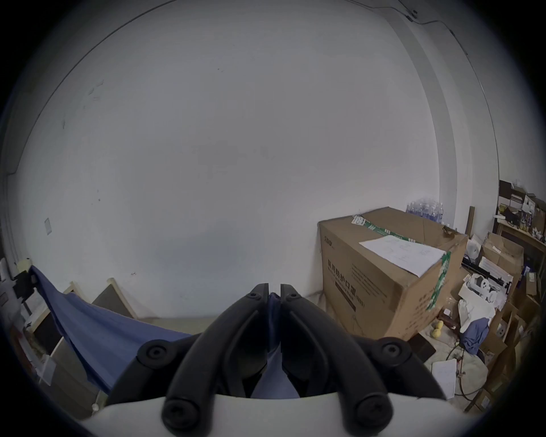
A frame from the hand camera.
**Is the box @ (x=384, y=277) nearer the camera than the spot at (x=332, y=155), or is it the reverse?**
The box @ (x=384, y=277)

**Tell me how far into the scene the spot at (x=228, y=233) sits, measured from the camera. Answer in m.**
About 0.862 meters

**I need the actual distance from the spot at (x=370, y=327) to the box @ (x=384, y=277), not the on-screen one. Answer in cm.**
About 24.6 centimeters

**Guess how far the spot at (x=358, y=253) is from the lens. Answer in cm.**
About 51.5 centimeters

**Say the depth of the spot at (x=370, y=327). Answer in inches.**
About 17.4 inches

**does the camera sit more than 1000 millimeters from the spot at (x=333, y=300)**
No

